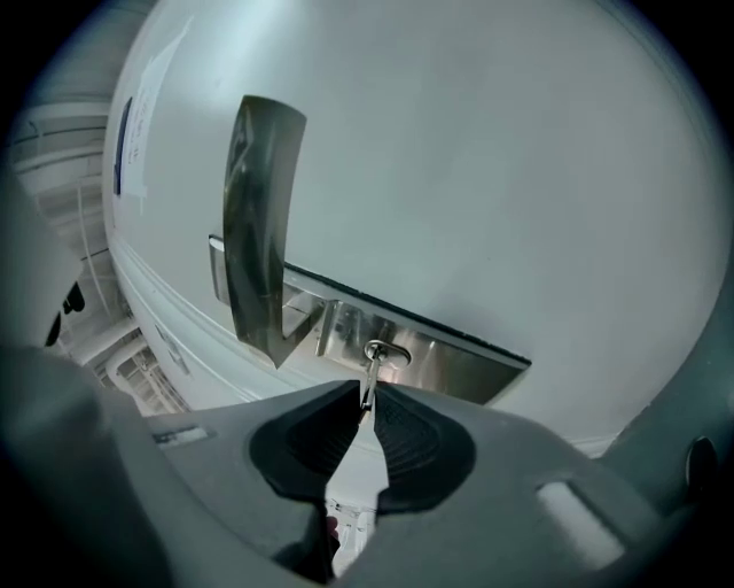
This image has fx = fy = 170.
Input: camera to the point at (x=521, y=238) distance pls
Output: approximately 3.2 in
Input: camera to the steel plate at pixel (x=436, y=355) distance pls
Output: approximately 4.7 in
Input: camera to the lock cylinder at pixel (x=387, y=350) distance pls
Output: approximately 4.9 in
